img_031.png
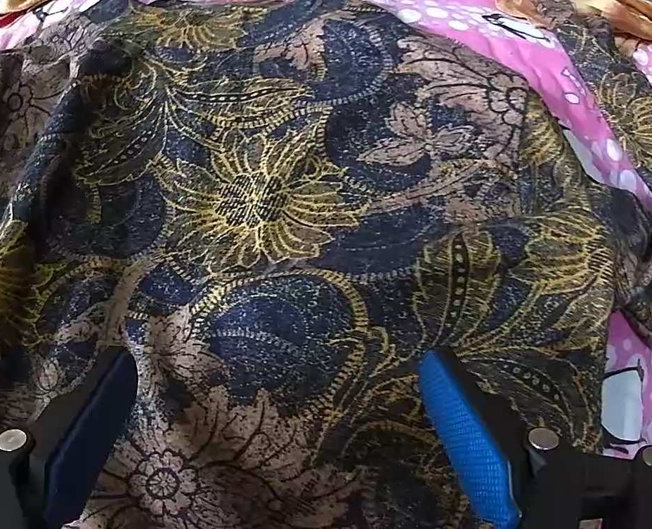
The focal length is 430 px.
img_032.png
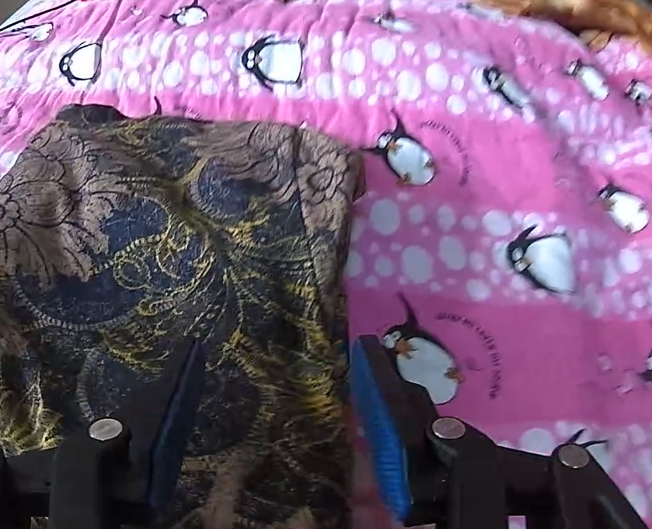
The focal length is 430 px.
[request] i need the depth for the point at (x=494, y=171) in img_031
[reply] roughly 20.3 centimeters
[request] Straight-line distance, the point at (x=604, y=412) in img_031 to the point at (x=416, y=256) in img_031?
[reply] roughly 13.0 centimeters
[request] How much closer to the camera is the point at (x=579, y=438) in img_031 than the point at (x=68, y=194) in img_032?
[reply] 6.3 centimeters
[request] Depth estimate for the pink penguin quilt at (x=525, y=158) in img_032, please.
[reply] roughly 27.5 centimeters
